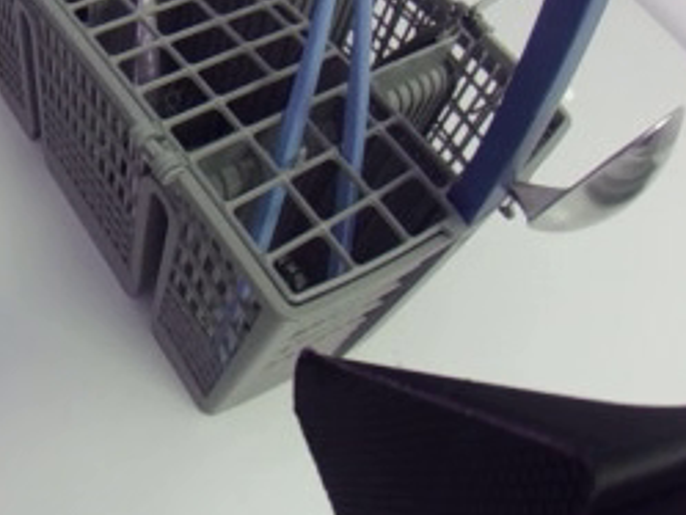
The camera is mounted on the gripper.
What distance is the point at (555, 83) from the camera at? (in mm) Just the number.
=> 140
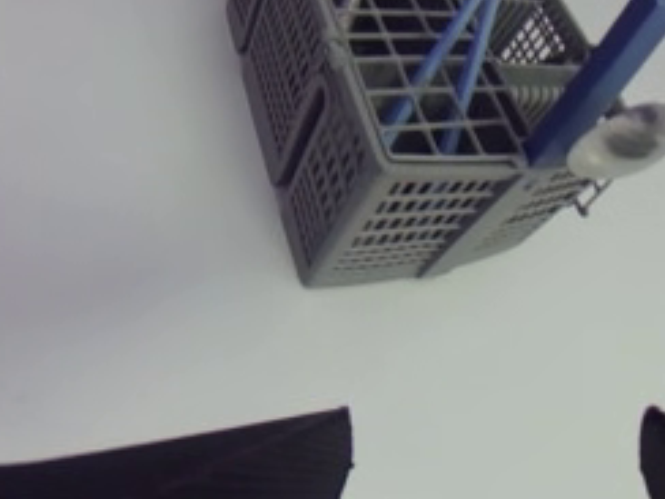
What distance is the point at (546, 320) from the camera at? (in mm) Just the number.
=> 354
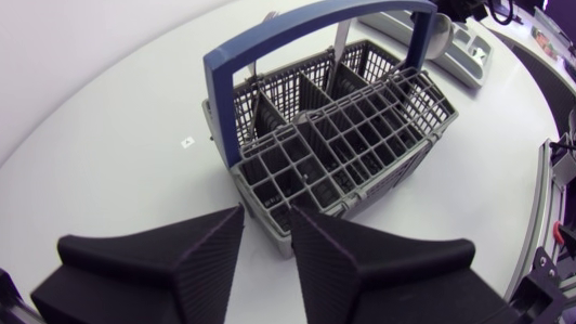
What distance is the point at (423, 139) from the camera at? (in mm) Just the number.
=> 200
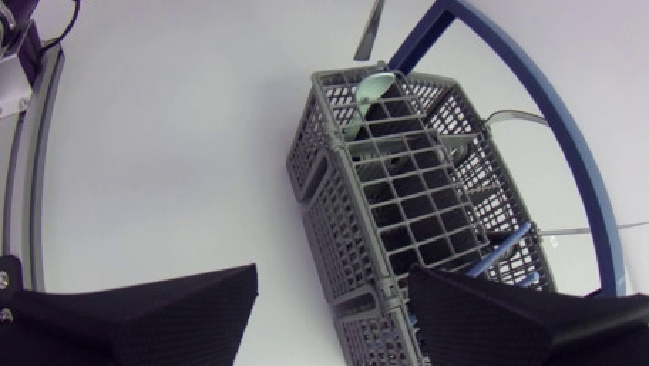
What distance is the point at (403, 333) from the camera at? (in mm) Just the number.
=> 154
